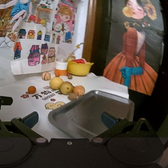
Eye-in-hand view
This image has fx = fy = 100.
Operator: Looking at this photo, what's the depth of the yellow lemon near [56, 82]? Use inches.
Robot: 16.0
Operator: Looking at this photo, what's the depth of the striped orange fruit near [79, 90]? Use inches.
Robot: 14.9
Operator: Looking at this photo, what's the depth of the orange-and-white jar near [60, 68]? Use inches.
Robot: 24.2
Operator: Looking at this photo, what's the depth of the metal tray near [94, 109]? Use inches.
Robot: 12.3
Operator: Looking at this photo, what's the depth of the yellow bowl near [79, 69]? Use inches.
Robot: 25.5
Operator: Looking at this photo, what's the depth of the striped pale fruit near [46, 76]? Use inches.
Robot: 20.1
